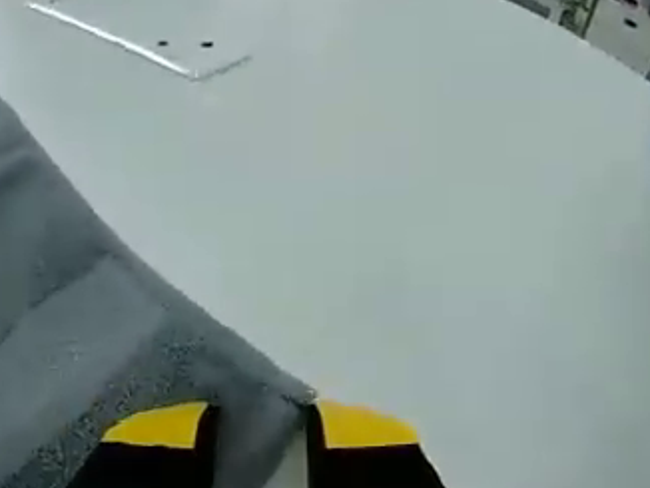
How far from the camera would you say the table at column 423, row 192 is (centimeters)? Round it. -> 21 centimeters
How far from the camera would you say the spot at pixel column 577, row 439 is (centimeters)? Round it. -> 14 centimeters
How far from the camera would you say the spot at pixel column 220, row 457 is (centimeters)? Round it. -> 11 centimeters
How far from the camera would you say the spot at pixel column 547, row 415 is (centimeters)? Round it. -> 14 centimeters
